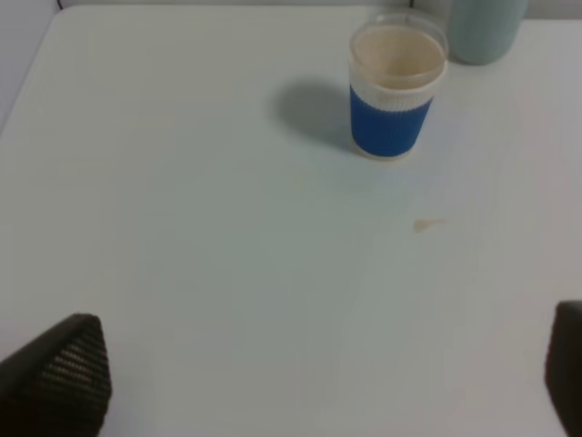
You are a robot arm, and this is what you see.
less depth (pixel (183, 322) vs pixel (491, 160)) ... Pixel (183, 322).
distance from pixel (341, 137) to pixel (491, 160) ... 13 centimeters.
straight-line distance pixel (317, 297) to pixel (117, 95) ... 31 centimeters.
closer: pixel (247, 266) or pixel (341, 137) ... Pixel (247, 266).
pixel (317, 297) camera depth ... 39 centimeters.
closer one (pixel (117, 95), pixel (299, 192)) ... Pixel (299, 192).
pixel (183, 322) / pixel (247, 266) distance ... 6 centimeters.
